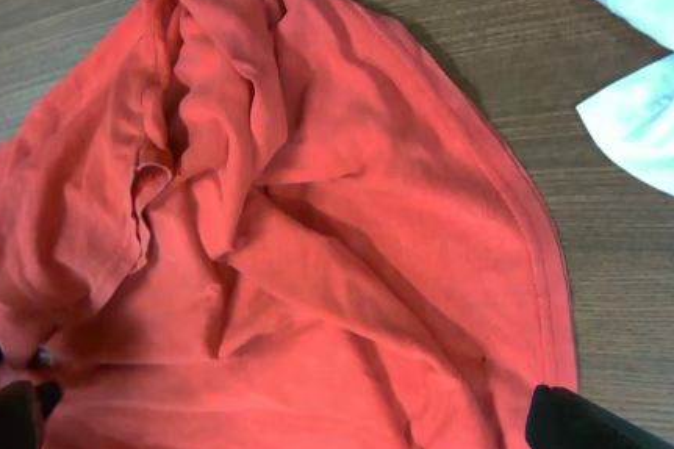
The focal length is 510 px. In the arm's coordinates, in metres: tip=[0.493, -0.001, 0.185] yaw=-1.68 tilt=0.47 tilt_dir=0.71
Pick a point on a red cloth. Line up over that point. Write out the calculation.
Red cloth: pixel (263, 240)
Going straight down, the gripper lands at: (421, 247)
Gap right in the picture ≈ -0.087 m
Gap up in the picture ≈ 0.002 m
Picture right, in the arm's axes = (cos(yaw), sin(yaw)) = (cos(-1.68), sin(-1.68)) = (-0.109, -0.994)
Picture up, in the arm's axes = (-sin(yaw), cos(yaw)) = (0.994, -0.109)
Move = gap right × picture right + gap up × picture up = -0.087 × (-0.109, -0.994) + 0.002 × (0.994, -0.109) = (0.011, 0.086) m
New position = tip + move = (0.493, -0.001) + (0.011, 0.086) = (0.504, 0.085) m
Length of the move = √(0.011² + 0.086²) = 0.087 m
Lined up before moving (within 0.02 m)? 0.087 ≥ 0.02, so no
